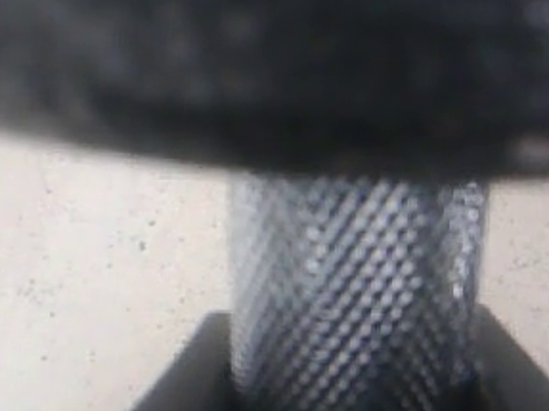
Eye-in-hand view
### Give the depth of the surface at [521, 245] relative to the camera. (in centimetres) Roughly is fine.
19

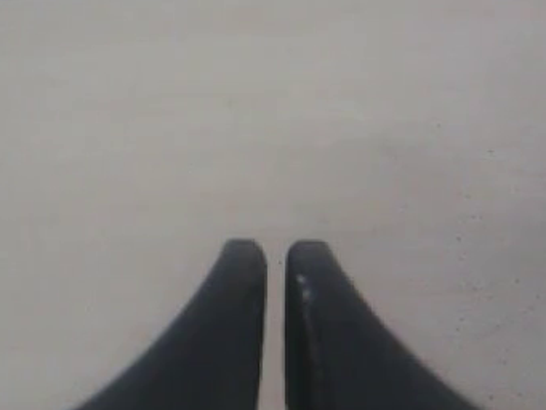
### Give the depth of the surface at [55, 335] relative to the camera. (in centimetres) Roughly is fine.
35

